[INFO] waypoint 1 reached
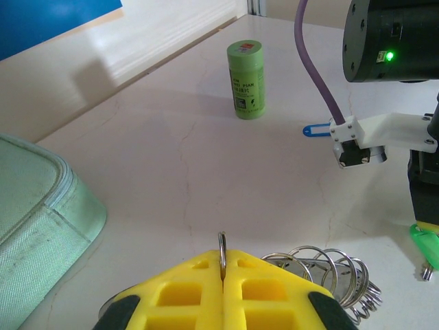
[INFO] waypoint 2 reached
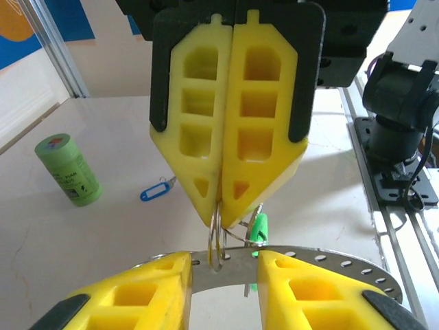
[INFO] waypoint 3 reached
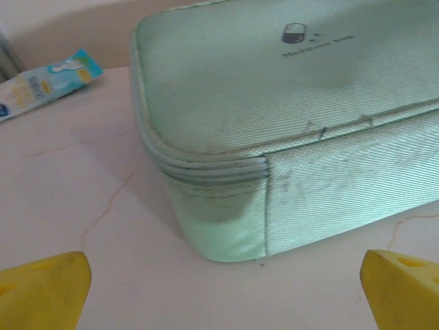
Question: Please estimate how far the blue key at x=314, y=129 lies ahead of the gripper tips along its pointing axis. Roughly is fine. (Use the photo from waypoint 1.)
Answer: 12 in forward.

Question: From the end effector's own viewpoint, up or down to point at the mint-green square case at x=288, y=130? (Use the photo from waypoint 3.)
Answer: It's up.

